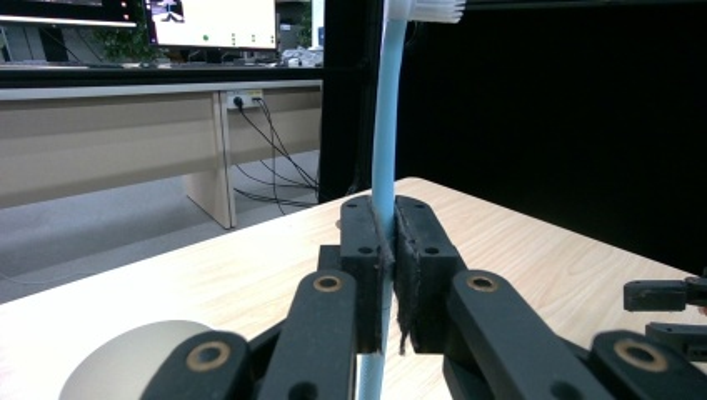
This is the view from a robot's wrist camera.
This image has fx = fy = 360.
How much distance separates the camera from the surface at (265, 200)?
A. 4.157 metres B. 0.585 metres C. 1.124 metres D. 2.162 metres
D. 2.162 metres

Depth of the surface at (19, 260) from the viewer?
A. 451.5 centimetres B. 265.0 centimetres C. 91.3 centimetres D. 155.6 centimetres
D. 155.6 centimetres

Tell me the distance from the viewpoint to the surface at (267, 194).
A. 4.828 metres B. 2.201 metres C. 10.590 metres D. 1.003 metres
B. 2.201 metres

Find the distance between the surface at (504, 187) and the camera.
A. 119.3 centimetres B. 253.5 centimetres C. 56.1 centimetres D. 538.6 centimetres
A. 119.3 centimetres

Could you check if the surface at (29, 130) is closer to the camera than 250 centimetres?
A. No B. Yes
B. Yes

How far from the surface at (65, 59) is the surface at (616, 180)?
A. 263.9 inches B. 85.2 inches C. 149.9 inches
B. 85.2 inches

